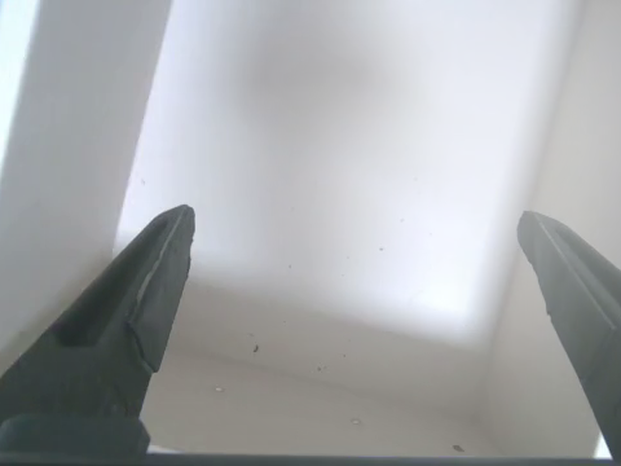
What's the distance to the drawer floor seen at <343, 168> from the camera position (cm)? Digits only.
35.8
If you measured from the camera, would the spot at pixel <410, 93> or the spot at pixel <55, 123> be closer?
spot at pixel <55, 123>
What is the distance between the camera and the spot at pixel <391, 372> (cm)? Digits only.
35.5
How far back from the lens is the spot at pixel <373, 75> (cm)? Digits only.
35.0
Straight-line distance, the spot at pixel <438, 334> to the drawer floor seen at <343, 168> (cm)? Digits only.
16.2
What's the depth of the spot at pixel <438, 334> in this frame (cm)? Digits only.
35.4
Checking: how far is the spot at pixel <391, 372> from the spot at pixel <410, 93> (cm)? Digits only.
23.4
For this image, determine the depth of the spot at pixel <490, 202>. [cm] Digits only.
36.1
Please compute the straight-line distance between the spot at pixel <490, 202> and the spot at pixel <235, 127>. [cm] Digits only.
22.7
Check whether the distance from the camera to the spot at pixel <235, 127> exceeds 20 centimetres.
yes
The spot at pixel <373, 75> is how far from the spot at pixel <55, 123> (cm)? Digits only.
23.4
